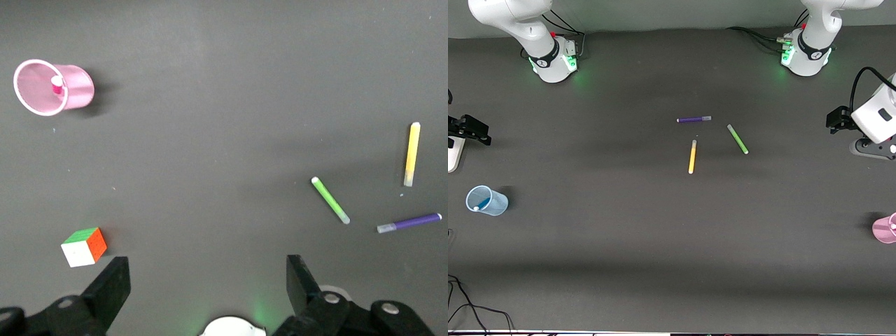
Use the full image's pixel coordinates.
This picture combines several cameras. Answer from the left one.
Tell me the distance between the camera and the colour cube located at [84, 246]. Answer: 23.2in
how far away is the spot at [87, 155] from the camera in this shot Answer: 23.0in
At what distance from the camera does the spot at [74, 319] appear? Answer: 3.7in
Checking: how far is the spot at [50, 295] from my camera right now? Answer: 28.1in
Give the 3D distance separating the spot at [186, 207] and the colour cube located at [84, 246]. Answer: 9.3in
What distance is there between the spot at [87, 155] and the spot at [242, 130]? Answer: 13.2in
Looking at this photo, what's the depth of the spot at [186, 207]? Answer: 24.1in
How far from the camera would you say the spot at [131, 22] is? Answer: 19.5in
